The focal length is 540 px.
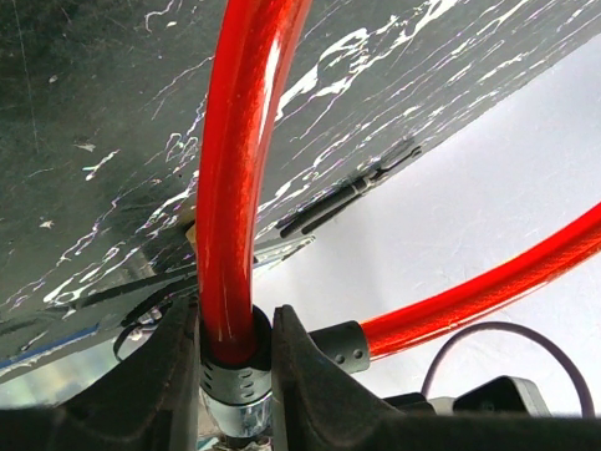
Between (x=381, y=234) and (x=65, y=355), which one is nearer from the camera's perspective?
(x=65, y=355)

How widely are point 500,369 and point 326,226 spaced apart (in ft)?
1.00

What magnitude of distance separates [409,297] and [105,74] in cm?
69.4

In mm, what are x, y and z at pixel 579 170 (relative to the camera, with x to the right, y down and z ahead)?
(336, -66, 691)

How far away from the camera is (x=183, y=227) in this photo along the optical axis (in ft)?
0.99

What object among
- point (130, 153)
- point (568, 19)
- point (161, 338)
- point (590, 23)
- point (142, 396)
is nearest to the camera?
point (142, 396)

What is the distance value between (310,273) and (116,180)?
0.65m

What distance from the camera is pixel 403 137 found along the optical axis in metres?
0.49

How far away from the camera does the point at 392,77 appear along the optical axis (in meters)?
0.28

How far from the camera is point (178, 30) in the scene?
12.6 centimetres

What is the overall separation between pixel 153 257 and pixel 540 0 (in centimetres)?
26.8

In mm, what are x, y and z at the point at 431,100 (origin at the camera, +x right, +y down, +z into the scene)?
(92, -88, 397)

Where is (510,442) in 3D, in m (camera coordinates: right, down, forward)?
(0.014, 0.014, 0.037)

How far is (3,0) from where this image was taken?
8.6 cm

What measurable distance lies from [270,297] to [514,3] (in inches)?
24.49

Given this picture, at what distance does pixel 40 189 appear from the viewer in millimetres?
155

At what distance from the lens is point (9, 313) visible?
0.808ft

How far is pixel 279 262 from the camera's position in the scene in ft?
2.74

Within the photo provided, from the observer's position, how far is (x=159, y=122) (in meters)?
0.16

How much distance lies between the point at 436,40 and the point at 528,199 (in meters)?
0.50

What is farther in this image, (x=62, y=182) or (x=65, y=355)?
(x=65, y=355)

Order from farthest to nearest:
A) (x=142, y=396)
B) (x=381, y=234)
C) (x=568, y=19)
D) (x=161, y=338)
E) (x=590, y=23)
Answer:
(x=381, y=234) > (x=590, y=23) > (x=568, y=19) > (x=161, y=338) > (x=142, y=396)

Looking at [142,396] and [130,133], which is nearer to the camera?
[142,396]
